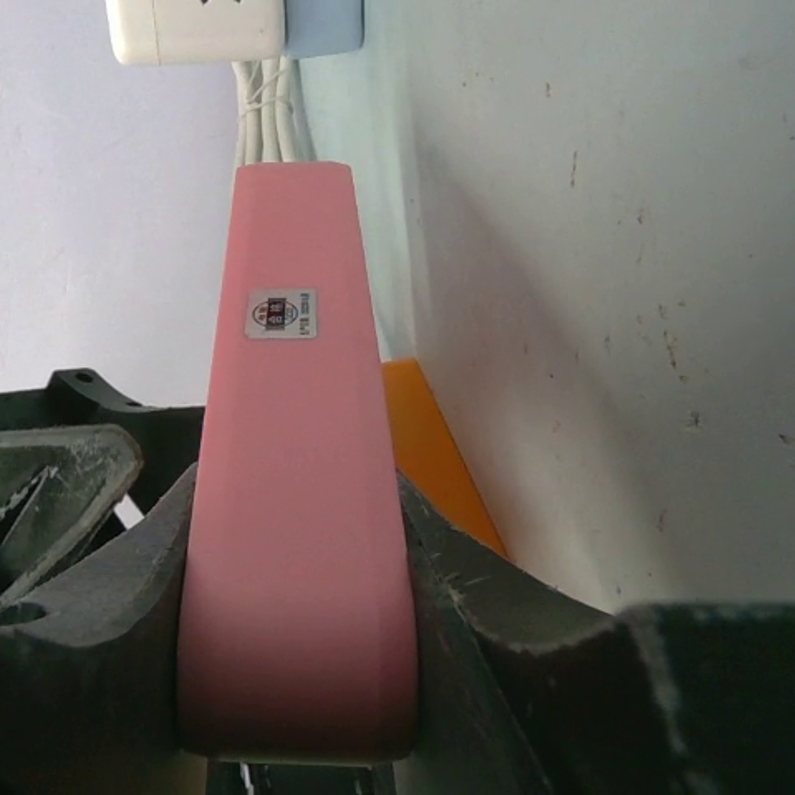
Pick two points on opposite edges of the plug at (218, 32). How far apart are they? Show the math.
Actual size ≈ 5.8 cm
Edge pixels: (110, 32), (284, 32)
Size in pixels = 284 − 110 = 174 px
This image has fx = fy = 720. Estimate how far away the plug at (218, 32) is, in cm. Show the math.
Depth = focal length × actual size / size in pixels = 720 × 5.8 / 174 = 24.0 cm
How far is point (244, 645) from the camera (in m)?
0.090
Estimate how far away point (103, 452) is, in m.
0.190
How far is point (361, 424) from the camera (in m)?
0.118
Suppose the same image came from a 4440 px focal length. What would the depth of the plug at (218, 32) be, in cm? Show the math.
Depth = focal length × actual size / size in pixels = 4440 × 5.8 / 174 = 148.0 cm
